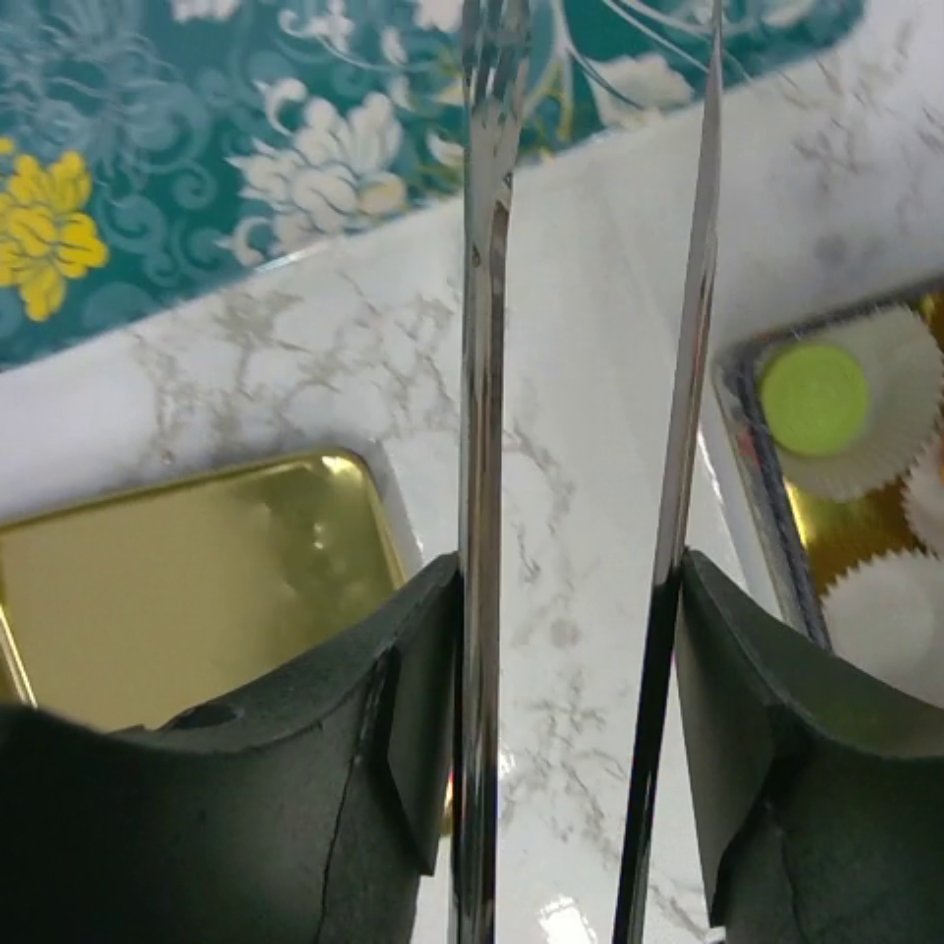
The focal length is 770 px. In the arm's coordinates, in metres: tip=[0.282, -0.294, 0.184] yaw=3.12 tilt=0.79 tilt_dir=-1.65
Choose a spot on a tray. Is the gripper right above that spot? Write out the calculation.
Tray: pixel (138, 152)
Where the gripper would land: (549, 480)
Gap right in the picture ~ -0.154 m
Gap up in the picture ~ 0.128 m
Picture right, in the arm's axes = (cos(yaw), sin(yaw)) = (cos(3.12), sin(3.12)) = (-1.000, 0.022)
Picture up, in the arm's axes = (-sin(yaw), cos(yaw)) = (-0.022, -1.000)
Move = gap right * picture right + gap up * picture up = -0.154 * (-1.000, 0.022) + 0.128 * (-0.022, -1.000) = (0.151, -0.131) m
Target = tip + move = (0.282, -0.294) + (0.151, -0.131) = (0.433, -0.425) m
Distance to move = sqrt(0.151**2 + (-0.131)**2) = 0.200 m
Lined up (within 0.02 m)? 0.200 >= 0.02, so no
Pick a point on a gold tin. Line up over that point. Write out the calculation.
Gold tin: pixel (117, 610)
Where the gripper would land: (549, 480)
Gap right in the picture ~ -0.179 m
Gap up in the picture ~ -0.051 m
Picture right, in the arm's axes = (cos(yaw), sin(yaw)) = (cos(3.12), sin(3.12)) = (-1.000, 0.022)
Picture up, in the arm's axes = (-sin(yaw), cos(yaw)) = (-0.022, -1.000)
Move = gap right * picture right + gap up * picture up = -0.179 * (-1.000, 0.022) + (-0.051) * (-0.022, -1.000) = (0.180, 0.047) m
Target = tip + move = (0.282, -0.294) + (0.180, 0.047) = (0.462, -0.247) m
Distance to move = sqrt(0.180**2 + 0.047**2) = 0.186 m
Lined up before the move (within 0.02 m)? 0.186 >= 0.02, so no
